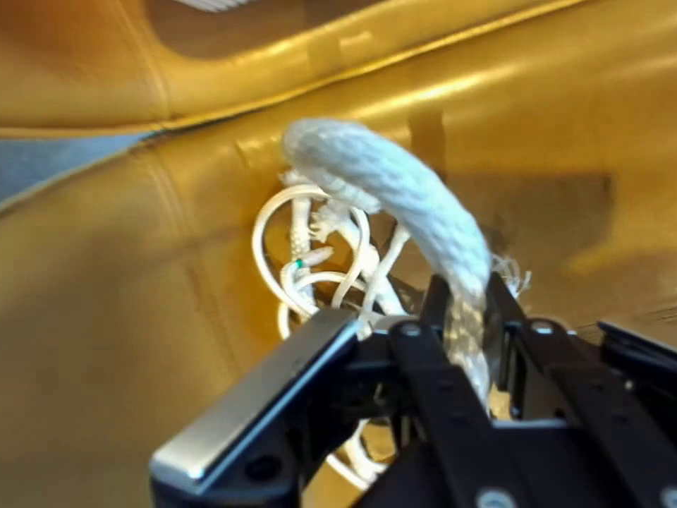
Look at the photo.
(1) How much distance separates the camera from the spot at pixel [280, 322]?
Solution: 36.9cm
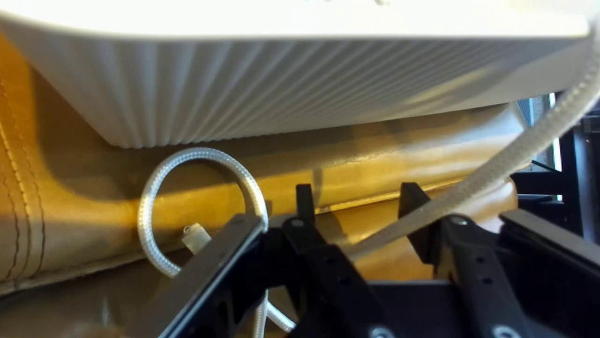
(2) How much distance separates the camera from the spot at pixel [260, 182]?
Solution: 21.3cm
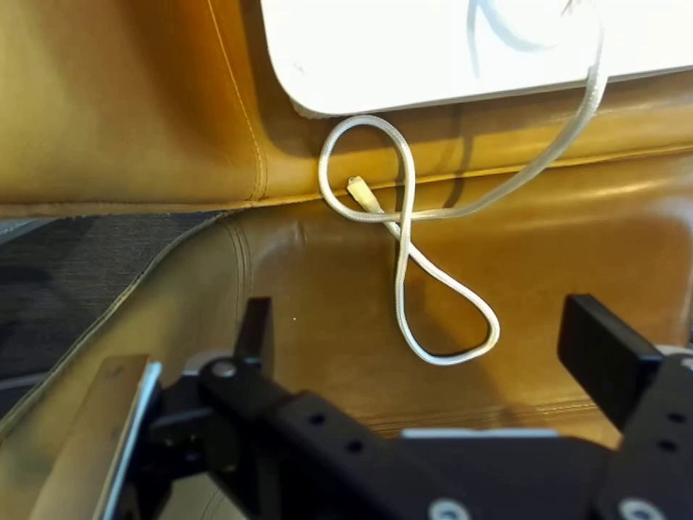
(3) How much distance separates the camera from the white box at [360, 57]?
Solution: 37.7cm
